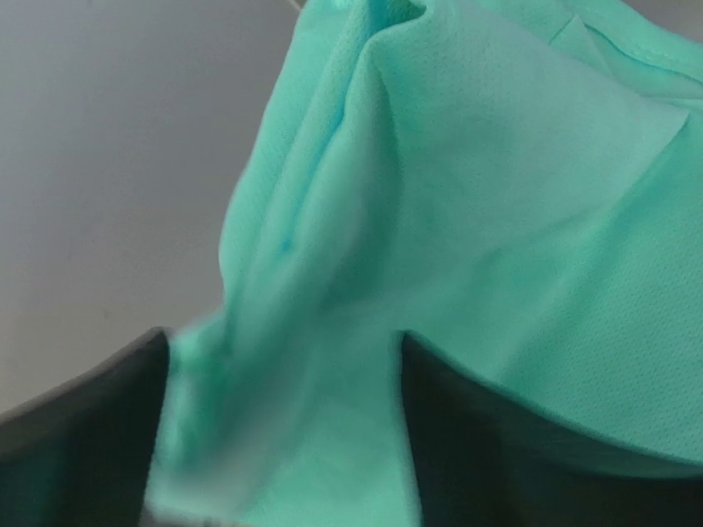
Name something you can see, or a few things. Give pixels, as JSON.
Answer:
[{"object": "mint-green t-shirt", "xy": [522, 194]}]

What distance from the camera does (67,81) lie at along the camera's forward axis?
20.7cm

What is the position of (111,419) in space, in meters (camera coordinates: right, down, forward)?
(-0.042, 0.027, 0.090)

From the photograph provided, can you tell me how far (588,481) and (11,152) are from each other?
22.1 centimetres

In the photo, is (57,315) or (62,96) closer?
(62,96)

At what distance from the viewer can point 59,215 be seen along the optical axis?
220 mm

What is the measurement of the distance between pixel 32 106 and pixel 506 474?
21.1 cm

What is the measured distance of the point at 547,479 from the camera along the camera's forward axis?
65 mm

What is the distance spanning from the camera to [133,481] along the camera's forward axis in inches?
4.05

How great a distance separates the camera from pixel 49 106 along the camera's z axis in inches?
8.04

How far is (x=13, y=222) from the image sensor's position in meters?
0.206

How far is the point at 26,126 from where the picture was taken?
0.655ft

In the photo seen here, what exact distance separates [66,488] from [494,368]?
0.154 metres

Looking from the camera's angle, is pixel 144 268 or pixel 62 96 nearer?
pixel 62 96

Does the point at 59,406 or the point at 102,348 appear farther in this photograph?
the point at 102,348

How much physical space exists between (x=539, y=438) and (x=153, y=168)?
0.219 metres

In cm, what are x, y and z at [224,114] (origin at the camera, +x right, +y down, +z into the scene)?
(-6.5, -7.6, 27.1)

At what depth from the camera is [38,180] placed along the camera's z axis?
209 millimetres
